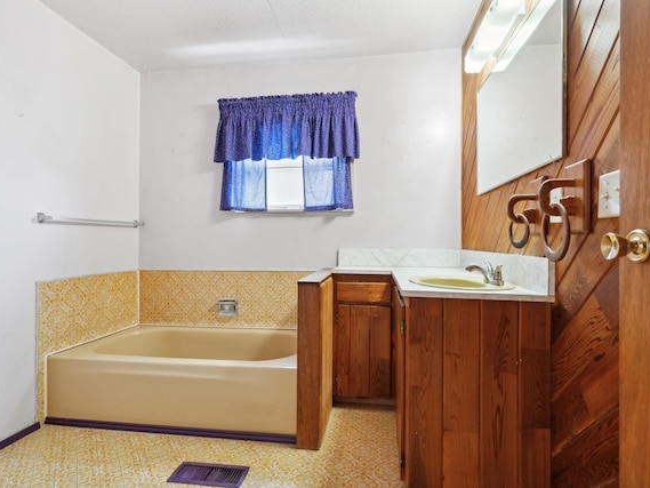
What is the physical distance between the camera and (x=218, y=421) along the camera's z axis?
5.87 feet

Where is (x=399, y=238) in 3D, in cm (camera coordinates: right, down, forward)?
(56, -4, 245)

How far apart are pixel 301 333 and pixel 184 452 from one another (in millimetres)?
828

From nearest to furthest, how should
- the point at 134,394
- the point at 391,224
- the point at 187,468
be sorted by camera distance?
1. the point at 187,468
2. the point at 134,394
3. the point at 391,224

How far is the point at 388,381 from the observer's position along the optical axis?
2.07m

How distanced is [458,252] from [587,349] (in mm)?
1403

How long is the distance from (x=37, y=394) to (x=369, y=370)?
1.92 meters

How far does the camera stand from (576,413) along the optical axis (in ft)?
3.39

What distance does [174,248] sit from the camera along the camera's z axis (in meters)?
2.68

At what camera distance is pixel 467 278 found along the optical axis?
1.73 metres

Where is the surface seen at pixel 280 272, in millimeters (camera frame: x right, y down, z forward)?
(-339, 219, 2547)

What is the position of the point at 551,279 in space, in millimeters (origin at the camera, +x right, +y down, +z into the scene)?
(828, 129, 1181)

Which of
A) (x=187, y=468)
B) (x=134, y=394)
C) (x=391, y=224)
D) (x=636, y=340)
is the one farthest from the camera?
(x=391, y=224)

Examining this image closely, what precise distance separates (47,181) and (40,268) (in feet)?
1.66

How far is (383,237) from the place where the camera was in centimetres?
246

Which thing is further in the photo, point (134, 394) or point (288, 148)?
point (288, 148)

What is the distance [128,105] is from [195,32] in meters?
0.86

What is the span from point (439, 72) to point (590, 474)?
2.41 m

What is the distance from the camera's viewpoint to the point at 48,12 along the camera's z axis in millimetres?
1971

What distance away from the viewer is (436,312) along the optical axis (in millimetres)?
1208

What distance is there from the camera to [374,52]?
2396 millimetres

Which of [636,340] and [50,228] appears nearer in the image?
[636,340]

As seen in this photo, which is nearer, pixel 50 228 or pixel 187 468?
pixel 187 468
